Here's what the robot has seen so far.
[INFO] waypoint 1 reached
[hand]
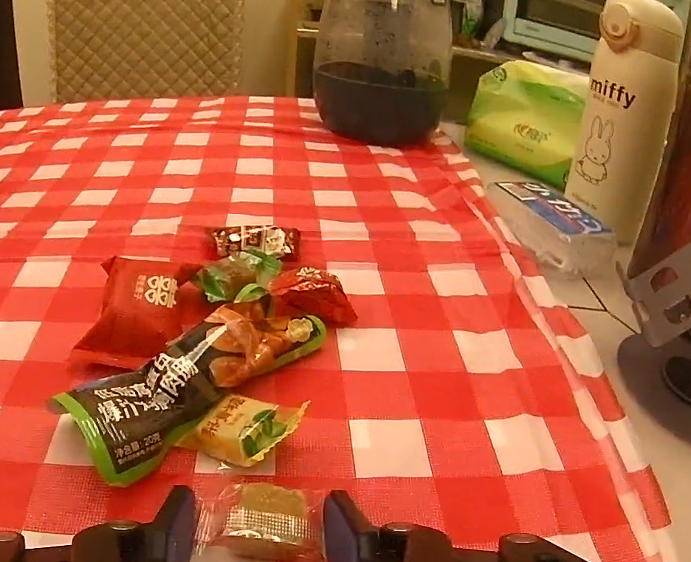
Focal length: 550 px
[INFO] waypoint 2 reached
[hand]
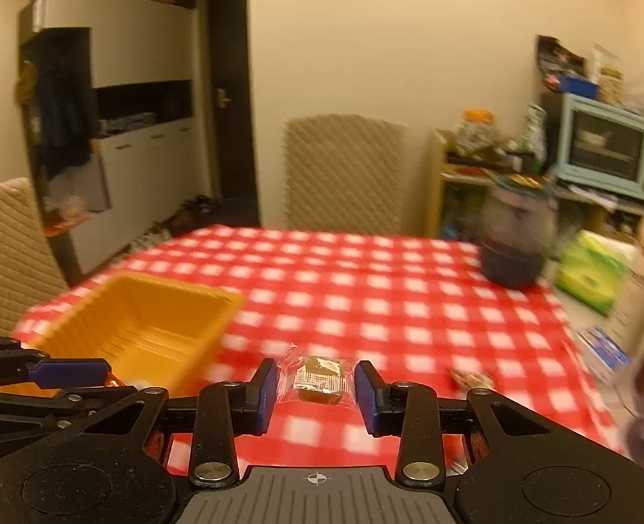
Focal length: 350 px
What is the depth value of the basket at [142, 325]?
44 cm.
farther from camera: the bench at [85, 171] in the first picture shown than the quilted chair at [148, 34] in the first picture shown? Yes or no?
no
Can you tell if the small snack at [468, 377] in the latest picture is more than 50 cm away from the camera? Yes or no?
no
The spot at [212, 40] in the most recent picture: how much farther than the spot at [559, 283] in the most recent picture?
Roughly 224 cm farther from the camera.
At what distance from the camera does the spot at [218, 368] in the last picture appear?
Roughly 37 cm from the viewpoint.
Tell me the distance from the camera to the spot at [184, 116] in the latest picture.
That's 286 cm.
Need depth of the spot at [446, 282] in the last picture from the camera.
Depth: 53 cm.
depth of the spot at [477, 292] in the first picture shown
Maybe 28 cm.
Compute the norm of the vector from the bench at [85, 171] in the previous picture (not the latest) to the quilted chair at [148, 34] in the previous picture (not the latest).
Around 83 cm, point to point.
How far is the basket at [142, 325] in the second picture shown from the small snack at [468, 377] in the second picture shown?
I'd say 42 cm.
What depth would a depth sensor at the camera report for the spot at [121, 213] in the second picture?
Estimated at 222 cm.
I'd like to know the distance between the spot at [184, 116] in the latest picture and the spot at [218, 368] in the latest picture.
309 cm
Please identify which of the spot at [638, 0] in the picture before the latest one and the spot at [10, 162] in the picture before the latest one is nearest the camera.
The spot at [638, 0] in the picture before the latest one is closer to the camera.
